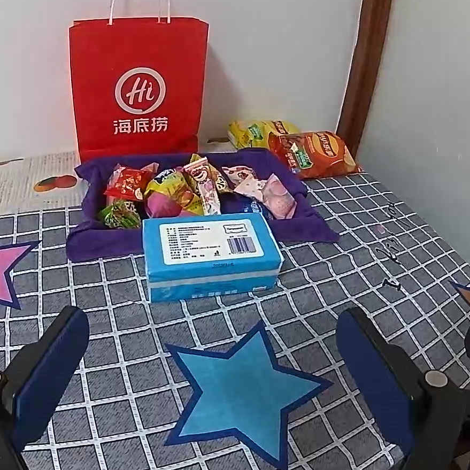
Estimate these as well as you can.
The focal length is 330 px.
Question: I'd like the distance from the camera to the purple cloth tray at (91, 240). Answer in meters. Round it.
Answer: 0.40 m or so.

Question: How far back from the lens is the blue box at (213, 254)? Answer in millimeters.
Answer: About 364 mm from the camera.

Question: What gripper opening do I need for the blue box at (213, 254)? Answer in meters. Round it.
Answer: 0.10 m

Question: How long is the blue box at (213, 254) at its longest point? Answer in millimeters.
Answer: Maybe 154 mm.

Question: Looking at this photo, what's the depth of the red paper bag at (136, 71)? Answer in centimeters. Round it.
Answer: Its depth is about 48 cm.

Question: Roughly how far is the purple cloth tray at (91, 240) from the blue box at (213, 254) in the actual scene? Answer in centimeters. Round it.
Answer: 16 cm or so.

